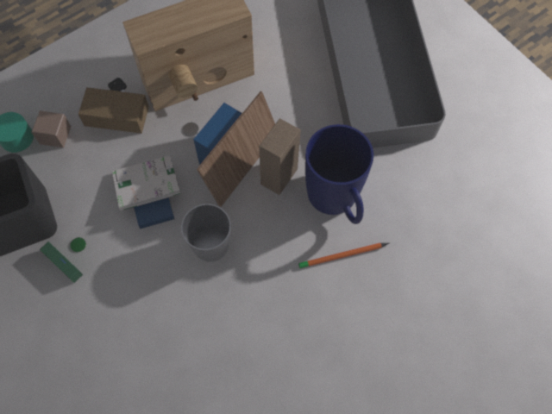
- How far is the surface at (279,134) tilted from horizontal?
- 0°
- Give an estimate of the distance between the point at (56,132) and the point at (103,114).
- 7.4 cm
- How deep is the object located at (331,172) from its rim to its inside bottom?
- 11.1 cm
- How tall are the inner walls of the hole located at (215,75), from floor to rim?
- 0.4 cm
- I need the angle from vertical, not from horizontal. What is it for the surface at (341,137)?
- 2°
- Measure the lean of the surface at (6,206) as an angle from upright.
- 90°
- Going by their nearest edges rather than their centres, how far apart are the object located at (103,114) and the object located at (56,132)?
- 2.0 cm
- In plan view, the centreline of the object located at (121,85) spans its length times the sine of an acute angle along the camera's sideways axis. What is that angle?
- 40°
